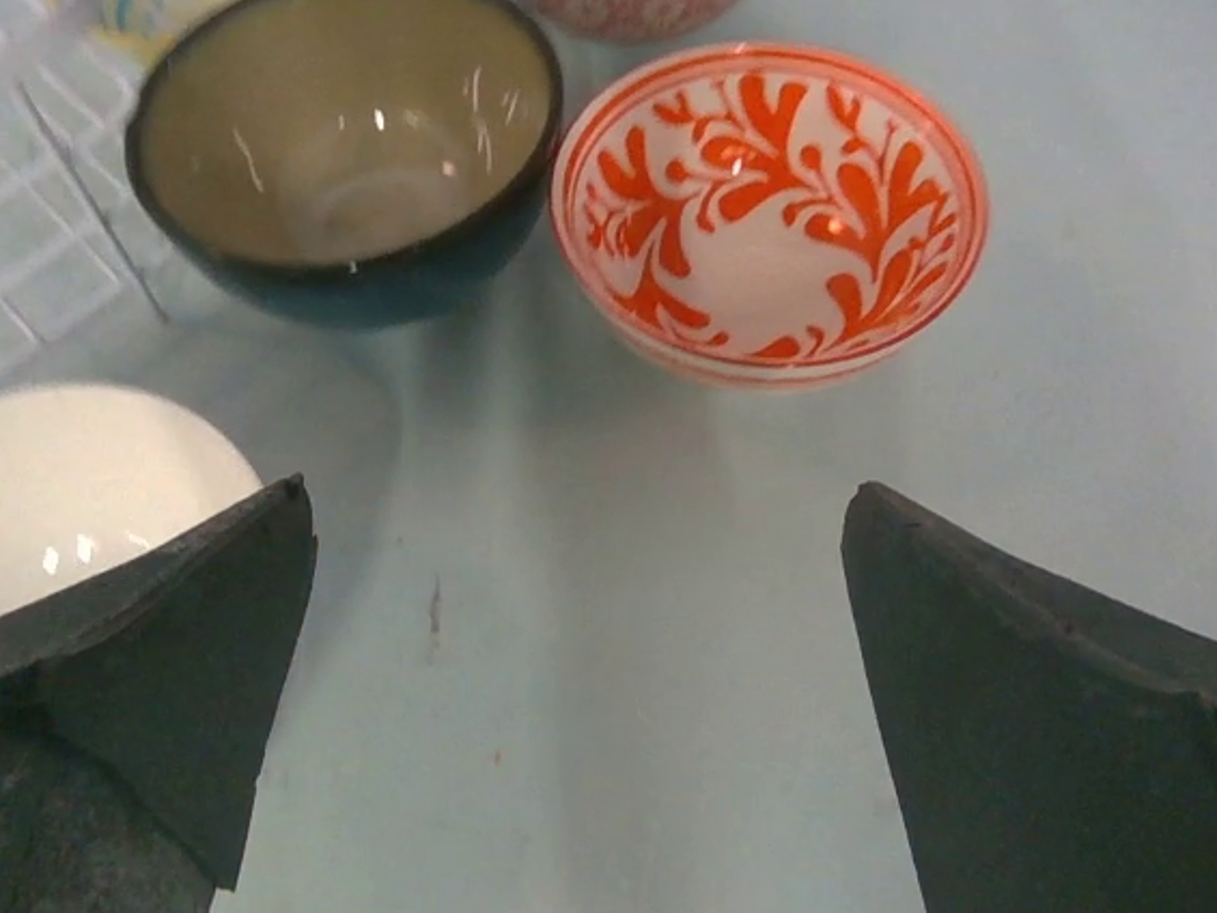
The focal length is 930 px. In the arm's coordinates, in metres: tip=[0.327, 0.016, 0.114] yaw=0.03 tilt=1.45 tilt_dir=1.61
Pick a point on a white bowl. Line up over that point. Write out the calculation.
White bowl: at (29, 492)
Going straight down, the gripper lands at: (606, 679)
Gap right in the image ≈ -0.139 m
Gap up in the image ≈ 0.035 m
Image right, in the arm's axes = (cos(yaw), sin(yaw)) = (cos(0.03), sin(0.03)) = (1.000, 0.030)
Image up, in the arm's axes = (-sin(yaw), cos(yaw)) = (-0.030, 1.000)
Move = gap right * image right + gap up * image up = -0.139 * (1.000, 0.030) + 0.035 * (-0.030, 1.000) = (-0.140, 0.031) m
Target = tip + move = (0.327, 0.016) + (-0.140, 0.031) = (0.187, 0.047) m
Length of the move = sqrt((-0.140)^2 + 0.031^2) = 0.143 m
Lined up to begin with (within 0.02 m)? 0.143 >= 0.02, so no
